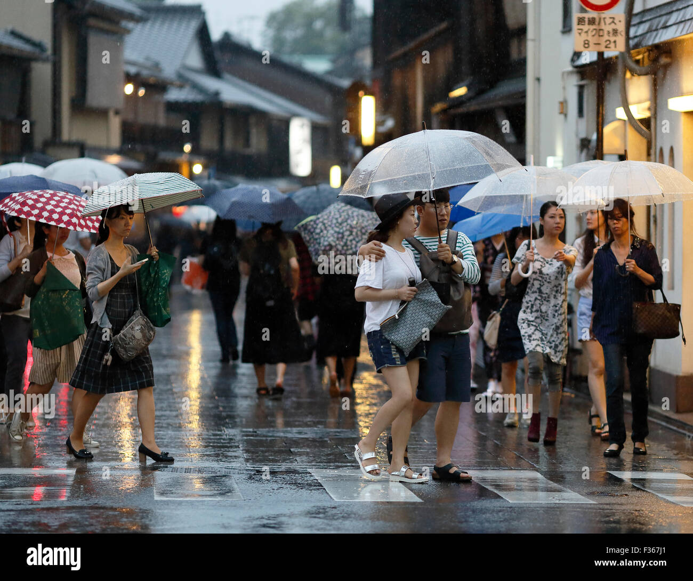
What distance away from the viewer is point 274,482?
590 inches

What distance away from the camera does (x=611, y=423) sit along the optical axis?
17781 millimetres

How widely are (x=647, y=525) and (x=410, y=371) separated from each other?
2.80m

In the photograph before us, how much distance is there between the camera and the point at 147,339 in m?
16.0

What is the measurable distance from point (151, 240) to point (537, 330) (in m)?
3.89

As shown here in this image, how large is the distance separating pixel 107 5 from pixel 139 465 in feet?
179

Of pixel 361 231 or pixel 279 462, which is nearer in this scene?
pixel 279 462

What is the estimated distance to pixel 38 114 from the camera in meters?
63.7

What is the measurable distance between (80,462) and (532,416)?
459 centimetres

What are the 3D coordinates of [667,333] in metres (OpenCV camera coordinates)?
(2.56, 0.35, 17.28)

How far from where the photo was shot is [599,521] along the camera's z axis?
12766 millimetres

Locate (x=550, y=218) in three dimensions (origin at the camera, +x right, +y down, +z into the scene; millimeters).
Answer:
(1747, -614, 18594)

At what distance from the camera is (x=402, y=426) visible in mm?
14953

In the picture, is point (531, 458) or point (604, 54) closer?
point (531, 458)

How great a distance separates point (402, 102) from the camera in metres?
67.2

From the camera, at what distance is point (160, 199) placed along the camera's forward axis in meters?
17.1

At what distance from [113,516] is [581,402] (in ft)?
40.8

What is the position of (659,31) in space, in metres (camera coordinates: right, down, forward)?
(3.24, -2.68, 22.44)

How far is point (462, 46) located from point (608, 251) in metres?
30.9

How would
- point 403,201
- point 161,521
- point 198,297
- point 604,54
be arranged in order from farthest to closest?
point 198,297, point 604,54, point 403,201, point 161,521

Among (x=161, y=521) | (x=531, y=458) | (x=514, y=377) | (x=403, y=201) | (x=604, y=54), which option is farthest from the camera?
(x=604, y=54)

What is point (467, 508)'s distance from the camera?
1335cm

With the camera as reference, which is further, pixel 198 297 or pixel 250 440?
pixel 198 297
